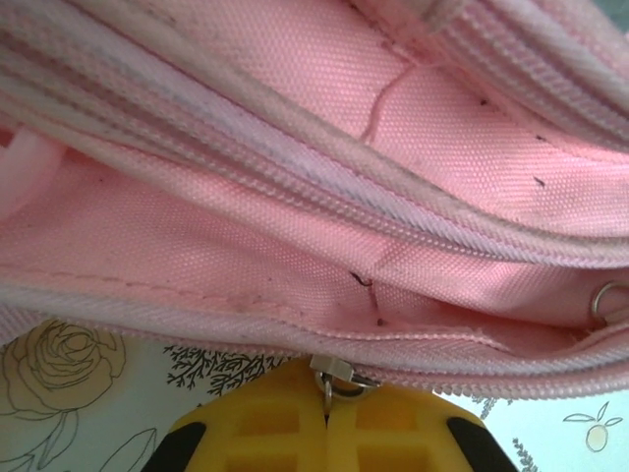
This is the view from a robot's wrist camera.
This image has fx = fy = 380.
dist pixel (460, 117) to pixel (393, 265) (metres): 0.028
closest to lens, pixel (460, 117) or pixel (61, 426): pixel (460, 117)
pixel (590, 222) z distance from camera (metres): 0.072
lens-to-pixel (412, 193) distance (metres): 0.064
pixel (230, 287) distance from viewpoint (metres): 0.068
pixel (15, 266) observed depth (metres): 0.062
